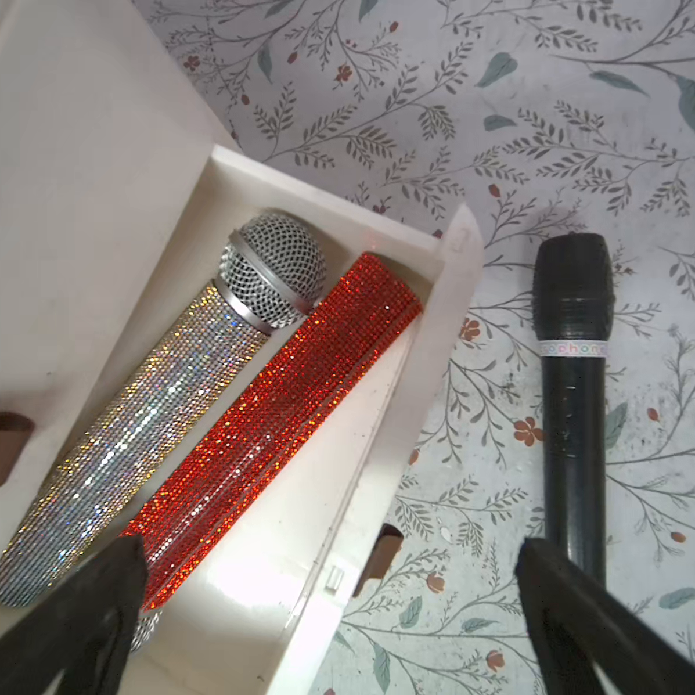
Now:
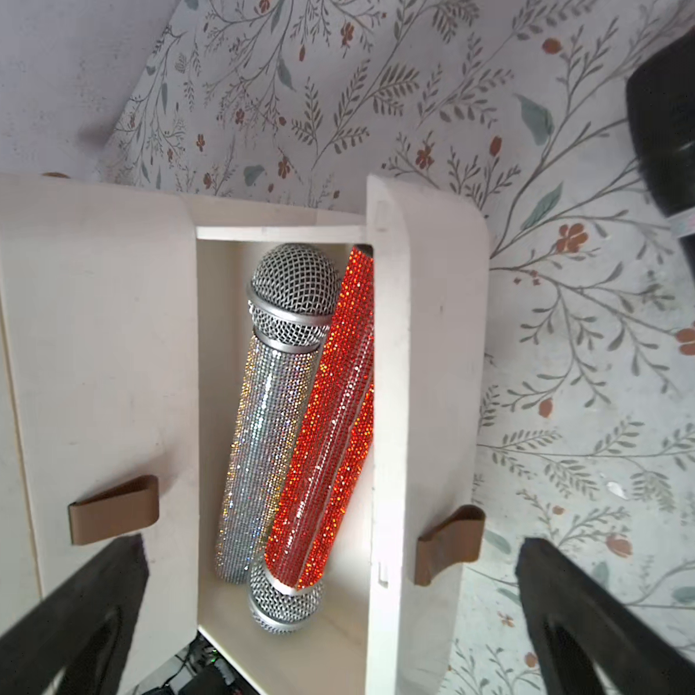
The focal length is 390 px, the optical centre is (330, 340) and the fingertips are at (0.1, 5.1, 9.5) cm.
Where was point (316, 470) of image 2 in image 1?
[244, 461]
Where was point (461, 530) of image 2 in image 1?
[385, 545]
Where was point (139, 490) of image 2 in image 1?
[2, 430]
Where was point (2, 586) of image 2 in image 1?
out of view
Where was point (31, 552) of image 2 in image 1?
out of view
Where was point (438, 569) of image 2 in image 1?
[363, 584]
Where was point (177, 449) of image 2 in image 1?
[65, 391]
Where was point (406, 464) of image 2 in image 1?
[393, 468]
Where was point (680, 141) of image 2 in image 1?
[564, 295]
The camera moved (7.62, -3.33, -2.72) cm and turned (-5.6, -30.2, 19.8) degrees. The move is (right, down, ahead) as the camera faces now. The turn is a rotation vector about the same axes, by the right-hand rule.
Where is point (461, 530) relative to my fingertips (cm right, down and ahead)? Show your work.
Match in image 1: (385, 545)
Lens distortion: small
Corrected for the turn = (385, 545) rotated by (5.6, 30.2, -19.8) degrees = (711, 474)
Shift in x = 711 - 461 = 250 px
Pixels from centre = 711 - 330 = 381 px
Depth = (focal length · move right - pixels from centre · move ahead) / shift = (390 · 7.62 - 381 · (-2.72)) / 250 = (2971.8 - (-1036.32)) / 250 = 4008.12 / 250 = 16.0 cm
Right of the camera ≈ 5.4 cm
Down from the camera ≈ 7.3 cm
Offset = (right, down, depth) - fingertips = (5.4, 7.3, 16.0) - (0.1, 5.1, 9.5) = (5.3, 2.2, 6.5) cm
Would the fingertips close on that exact spot? no
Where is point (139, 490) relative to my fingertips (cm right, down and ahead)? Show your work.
Match in image 1: (2, 430)
Lens distortion: small
Corrected for the turn = (2, 430) rotated by (5.6, 30.2, -19.8) degrees = (293, 427)
Shift in x = 293 - 139 = 154 px
Pixels from centre = 293 - 330 = -37 px
Depth = (focal length · move right - pixels from centre · move ahead) / shift = (390 · 7.62 - (-37) · (-2.72)) / 154 = (2971.8 - 100.64) / 154 = 2871.16 / 154 = 18.6 cm
Right of the camera ≈ -9.1 cm
Down from the camera ≈ 6.7 cm
Offset = (right, down, depth) - fingertips = (-9.1, 6.7, 18.6) - (0.1, 5.1, 9.5) = (-9.2, 1.6, 9.1) cm
Would the fingertips close on that exact spot? no
